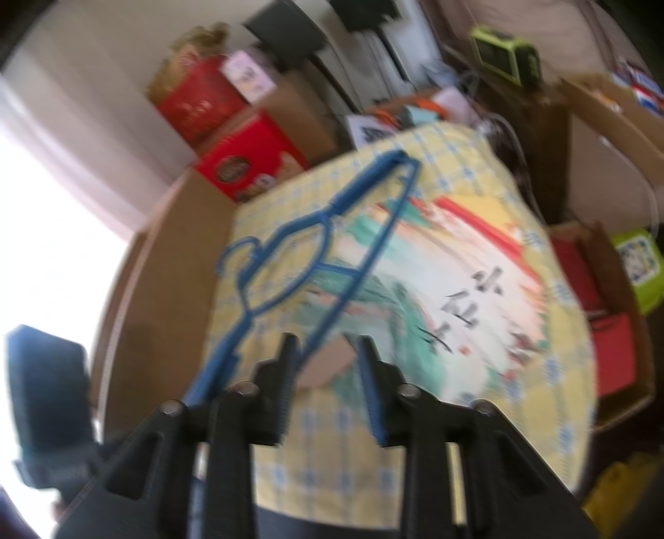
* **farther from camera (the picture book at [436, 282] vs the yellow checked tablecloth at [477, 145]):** the yellow checked tablecloth
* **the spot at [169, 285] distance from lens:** 26.0 cm
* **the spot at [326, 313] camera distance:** 21.3 cm
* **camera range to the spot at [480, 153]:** 20.9 cm
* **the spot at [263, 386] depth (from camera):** 8.5 cm
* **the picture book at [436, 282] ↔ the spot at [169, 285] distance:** 28.0 cm
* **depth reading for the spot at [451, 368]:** 14.1 cm
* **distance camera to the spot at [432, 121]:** 50.9 cm
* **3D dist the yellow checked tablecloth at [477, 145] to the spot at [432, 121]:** 38.6 cm
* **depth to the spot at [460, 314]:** 15.4 cm
